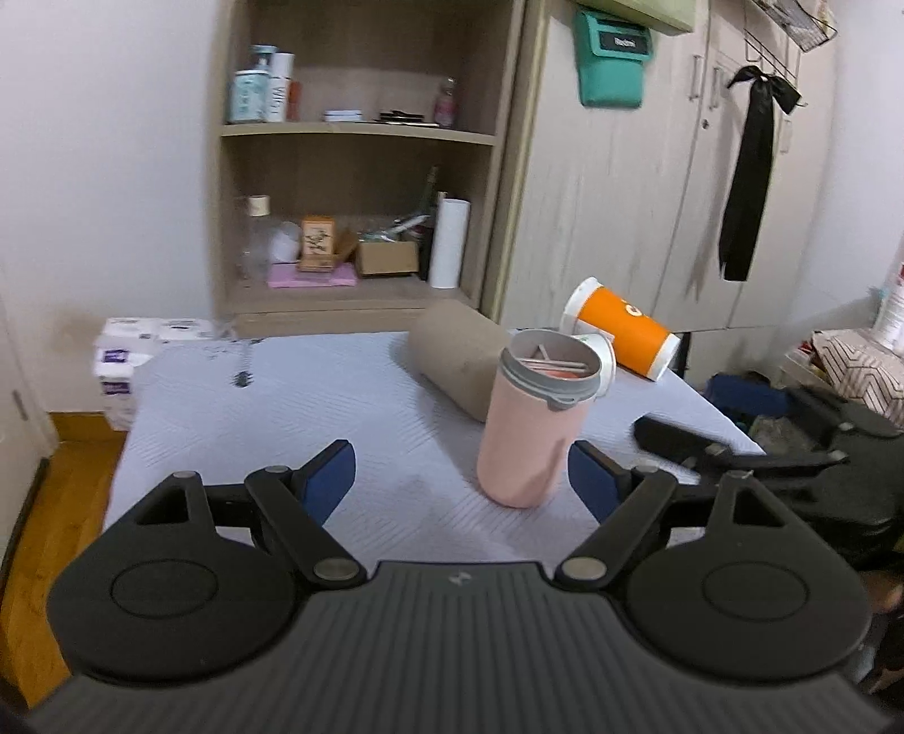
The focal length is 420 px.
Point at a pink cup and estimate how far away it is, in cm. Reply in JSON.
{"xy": [535, 419], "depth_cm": 23.1}
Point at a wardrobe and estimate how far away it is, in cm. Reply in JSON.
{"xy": [622, 195], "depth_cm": 71.0}
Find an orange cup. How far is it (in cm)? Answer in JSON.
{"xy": [644, 348], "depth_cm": 44.6}
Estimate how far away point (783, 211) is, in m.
0.901
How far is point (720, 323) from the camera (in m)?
1.005
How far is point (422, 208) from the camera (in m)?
0.919
